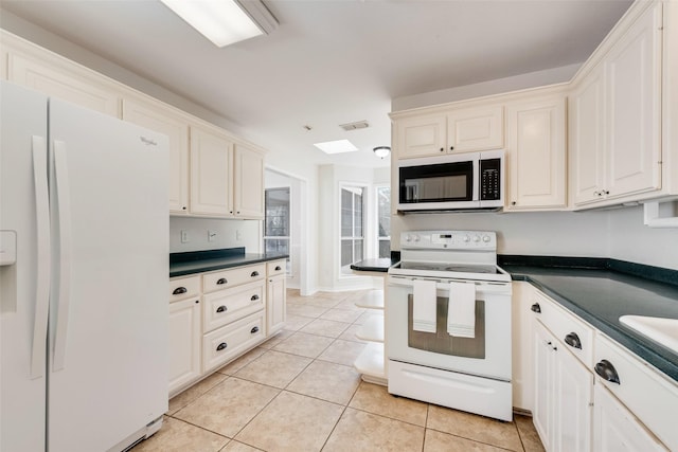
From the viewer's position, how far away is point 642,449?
68 cm

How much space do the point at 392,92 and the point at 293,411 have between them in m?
2.75

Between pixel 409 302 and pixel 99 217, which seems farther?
pixel 409 302

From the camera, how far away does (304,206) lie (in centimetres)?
488

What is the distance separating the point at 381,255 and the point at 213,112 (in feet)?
13.4

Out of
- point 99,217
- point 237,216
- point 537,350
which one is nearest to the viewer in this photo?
point 99,217

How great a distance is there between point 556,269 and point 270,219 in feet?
15.1

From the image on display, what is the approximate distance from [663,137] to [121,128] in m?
2.50

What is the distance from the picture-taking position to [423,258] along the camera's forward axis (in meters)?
2.29

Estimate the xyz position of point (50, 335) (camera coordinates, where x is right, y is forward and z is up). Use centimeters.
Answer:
(-124, 112, -47)

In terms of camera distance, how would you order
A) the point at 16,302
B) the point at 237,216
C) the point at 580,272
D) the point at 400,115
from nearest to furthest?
1. the point at 16,302
2. the point at 580,272
3. the point at 400,115
4. the point at 237,216

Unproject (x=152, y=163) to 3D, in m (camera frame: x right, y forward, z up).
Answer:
(-1.10, 1.53, 0.37)

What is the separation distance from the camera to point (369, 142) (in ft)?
12.7

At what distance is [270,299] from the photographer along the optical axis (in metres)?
2.83

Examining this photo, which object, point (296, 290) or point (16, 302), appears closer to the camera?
point (16, 302)

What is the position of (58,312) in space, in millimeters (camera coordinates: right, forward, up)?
(-1205, 1120, -374)

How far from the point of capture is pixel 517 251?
2.25 m

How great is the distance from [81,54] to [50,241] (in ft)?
5.19

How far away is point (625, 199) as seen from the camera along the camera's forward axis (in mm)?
1317

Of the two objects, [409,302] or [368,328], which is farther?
[368,328]

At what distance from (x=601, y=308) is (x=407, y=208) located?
1.37m

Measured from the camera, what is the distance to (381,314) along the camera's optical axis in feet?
8.83

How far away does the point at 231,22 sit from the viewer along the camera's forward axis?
1562 mm
